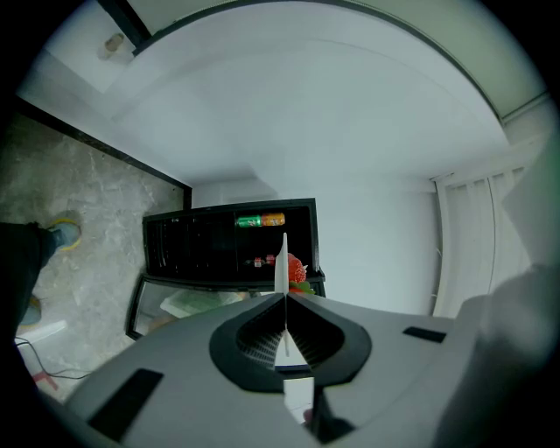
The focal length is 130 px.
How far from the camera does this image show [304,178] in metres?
1.015

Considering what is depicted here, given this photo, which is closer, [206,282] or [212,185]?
[206,282]

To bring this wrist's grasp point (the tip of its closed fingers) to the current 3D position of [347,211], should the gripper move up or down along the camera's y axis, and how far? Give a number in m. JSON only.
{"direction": "up", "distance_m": 0.163}

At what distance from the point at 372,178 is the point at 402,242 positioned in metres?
0.641

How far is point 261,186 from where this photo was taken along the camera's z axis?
1043 mm

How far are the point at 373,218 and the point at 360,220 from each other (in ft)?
0.423

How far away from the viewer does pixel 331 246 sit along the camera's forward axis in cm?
99.3

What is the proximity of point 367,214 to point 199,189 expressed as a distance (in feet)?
4.941

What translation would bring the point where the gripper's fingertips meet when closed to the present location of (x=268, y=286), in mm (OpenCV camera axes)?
(-60, 193, 387)

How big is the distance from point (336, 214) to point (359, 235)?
10.10 inches

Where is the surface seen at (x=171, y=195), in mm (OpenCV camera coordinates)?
(-950, -253, 931)

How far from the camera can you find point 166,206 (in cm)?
88.7

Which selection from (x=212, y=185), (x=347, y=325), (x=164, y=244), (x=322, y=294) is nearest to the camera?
(x=347, y=325)

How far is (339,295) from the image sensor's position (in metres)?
0.954

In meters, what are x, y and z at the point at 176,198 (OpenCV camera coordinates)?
(-0.941, -0.240, 0.989)

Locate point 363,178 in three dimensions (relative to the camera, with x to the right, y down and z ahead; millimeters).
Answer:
(702, -393, 990)

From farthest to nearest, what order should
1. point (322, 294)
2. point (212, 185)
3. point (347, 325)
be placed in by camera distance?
point (212, 185) → point (322, 294) → point (347, 325)

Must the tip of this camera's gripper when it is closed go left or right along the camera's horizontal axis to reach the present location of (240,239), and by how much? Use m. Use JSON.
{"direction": "left", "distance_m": 0.225}

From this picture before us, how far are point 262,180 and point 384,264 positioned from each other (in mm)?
1255

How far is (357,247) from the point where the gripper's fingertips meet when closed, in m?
1.060

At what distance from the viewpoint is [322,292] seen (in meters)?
0.485

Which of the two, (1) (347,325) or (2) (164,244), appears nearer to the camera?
(1) (347,325)

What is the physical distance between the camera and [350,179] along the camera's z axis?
1001 mm

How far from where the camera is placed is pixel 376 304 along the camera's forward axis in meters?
0.907

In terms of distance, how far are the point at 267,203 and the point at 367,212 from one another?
2.877 ft

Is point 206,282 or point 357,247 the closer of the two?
point 206,282

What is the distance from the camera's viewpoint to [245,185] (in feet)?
3.458
